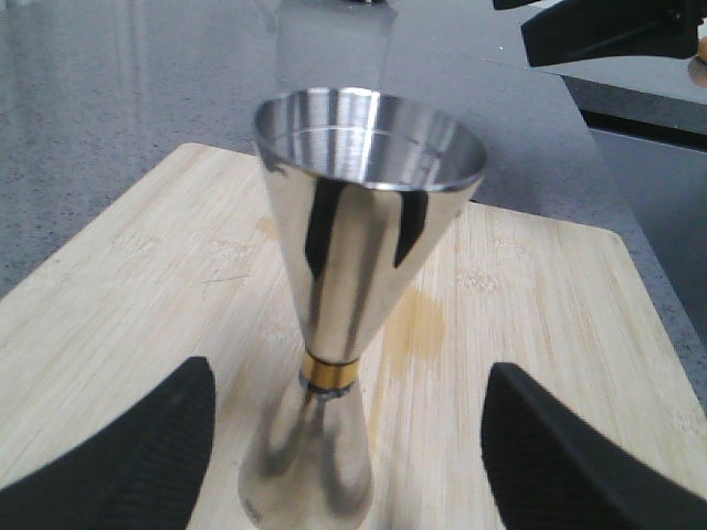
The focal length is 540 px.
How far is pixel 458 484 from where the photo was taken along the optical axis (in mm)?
174

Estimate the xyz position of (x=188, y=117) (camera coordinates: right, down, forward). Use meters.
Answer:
(-0.128, -0.096, 0.421)

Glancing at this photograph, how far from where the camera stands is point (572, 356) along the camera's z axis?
23.3 centimetres

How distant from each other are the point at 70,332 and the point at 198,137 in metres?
0.224

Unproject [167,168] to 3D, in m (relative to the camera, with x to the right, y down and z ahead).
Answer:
(-0.107, -0.042, 0.312)

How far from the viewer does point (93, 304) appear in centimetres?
21.3

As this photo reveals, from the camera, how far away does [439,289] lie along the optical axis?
0.257 m

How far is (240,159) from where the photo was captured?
0.336 metres

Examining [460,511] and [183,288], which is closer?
[460,511]

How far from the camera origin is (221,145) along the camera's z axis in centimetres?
39.0

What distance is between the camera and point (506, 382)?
105mm

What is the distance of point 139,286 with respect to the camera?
22.6 cm

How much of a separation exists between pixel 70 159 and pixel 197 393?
291mm

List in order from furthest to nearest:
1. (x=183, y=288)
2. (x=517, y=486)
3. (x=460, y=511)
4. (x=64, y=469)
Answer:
(x=183, y=288)
(x=460, y=511)
(x=517, y=486)
(x=64, y=469)

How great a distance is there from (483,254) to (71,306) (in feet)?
0.636

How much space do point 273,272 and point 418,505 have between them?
0.120 m

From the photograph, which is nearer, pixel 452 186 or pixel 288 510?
pixel 452 186

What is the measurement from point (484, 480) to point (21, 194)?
27.4cm

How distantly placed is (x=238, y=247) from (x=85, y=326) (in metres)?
0.077

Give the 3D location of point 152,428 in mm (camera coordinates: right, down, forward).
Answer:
(-30, 28, 83)

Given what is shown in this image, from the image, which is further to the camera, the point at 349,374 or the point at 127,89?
the point at 127,89

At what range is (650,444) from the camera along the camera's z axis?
0.199 metres

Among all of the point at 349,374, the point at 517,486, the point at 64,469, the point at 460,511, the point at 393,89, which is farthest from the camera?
the point at 393,89
